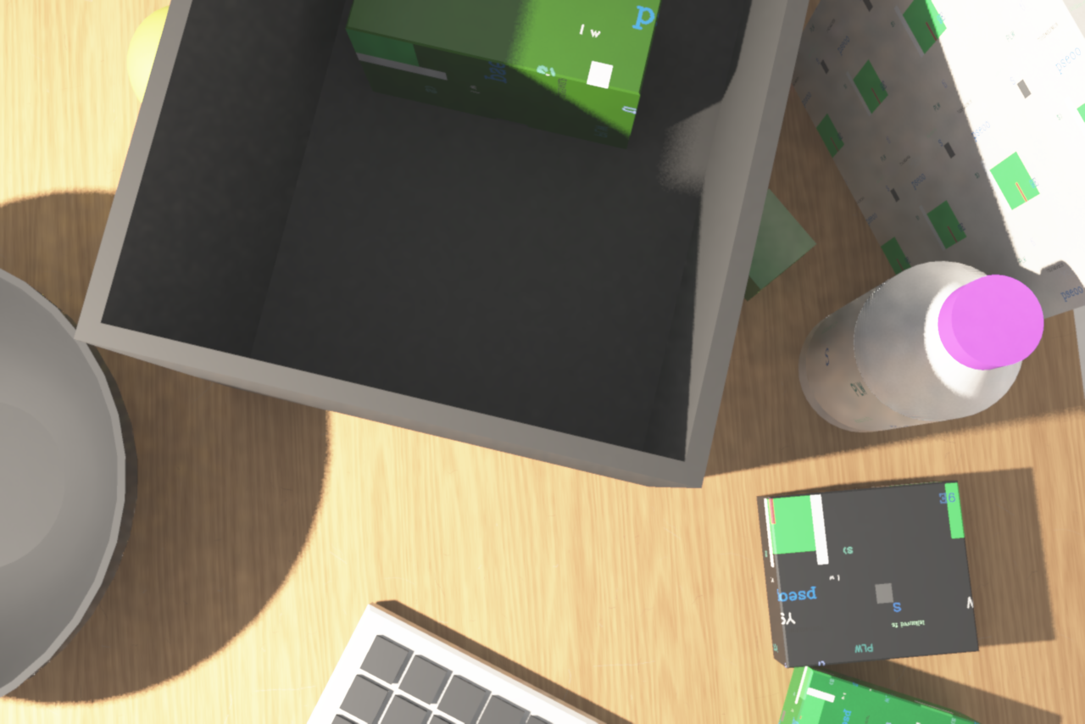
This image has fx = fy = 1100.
more distant: the box at 866,574 or the bottle at 920,348 ... The box
more distant: the spot at 565,261 or the spot at 991,373 ... The spot at 565,261
distance camera to the spot at 394,498 ... 50.5 cm
the spot at 451,106 distance to camera ... 51.7 cm
